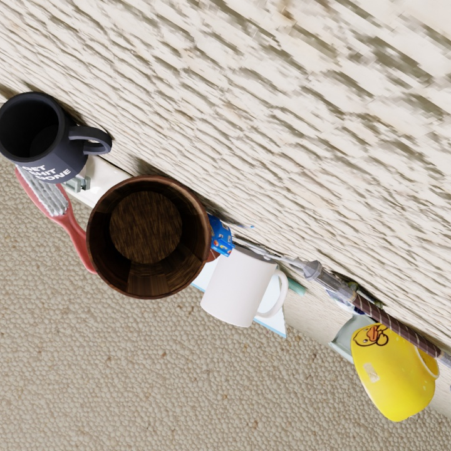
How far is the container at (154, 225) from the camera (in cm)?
68.6
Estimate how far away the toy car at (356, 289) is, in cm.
62.2
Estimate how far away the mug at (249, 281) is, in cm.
77.2
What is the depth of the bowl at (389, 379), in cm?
69.0
